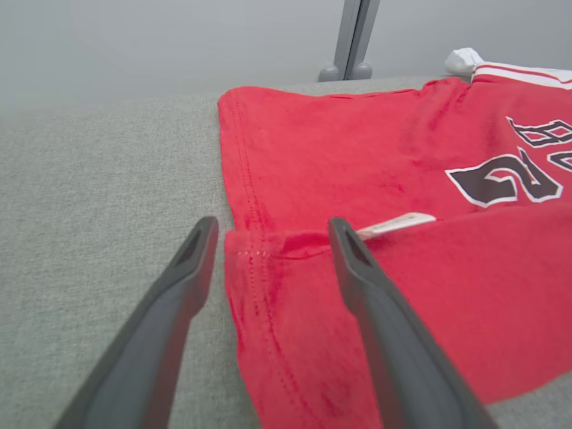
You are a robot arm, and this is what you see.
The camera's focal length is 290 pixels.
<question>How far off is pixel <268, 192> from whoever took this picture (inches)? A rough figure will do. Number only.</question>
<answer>7</answer>
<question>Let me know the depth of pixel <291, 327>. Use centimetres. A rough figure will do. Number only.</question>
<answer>13</answer>
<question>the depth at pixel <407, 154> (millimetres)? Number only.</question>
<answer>202</answer>
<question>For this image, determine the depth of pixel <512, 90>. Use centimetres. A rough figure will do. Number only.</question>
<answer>26</answer>
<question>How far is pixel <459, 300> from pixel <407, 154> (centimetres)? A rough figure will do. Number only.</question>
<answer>11</answer>
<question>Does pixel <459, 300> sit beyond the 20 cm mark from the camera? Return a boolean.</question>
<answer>false</answer>
